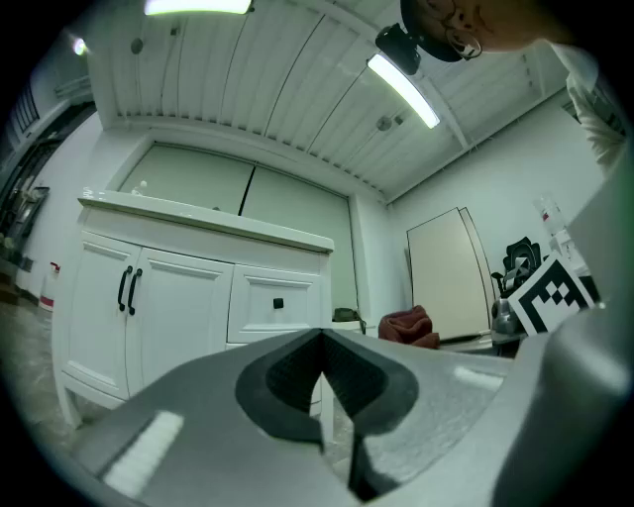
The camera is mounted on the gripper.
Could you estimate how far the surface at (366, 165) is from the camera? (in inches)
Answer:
About 93.2 inches from the camera.
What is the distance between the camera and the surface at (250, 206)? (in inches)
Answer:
Depth: 69.8 inches.
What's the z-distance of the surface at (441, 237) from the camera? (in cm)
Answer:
Its depth is about 175.8 centimeters.
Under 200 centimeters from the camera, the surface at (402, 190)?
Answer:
no
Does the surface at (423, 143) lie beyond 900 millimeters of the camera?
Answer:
yes
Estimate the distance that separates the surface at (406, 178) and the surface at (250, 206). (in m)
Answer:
That's roughly 2.849 meters.
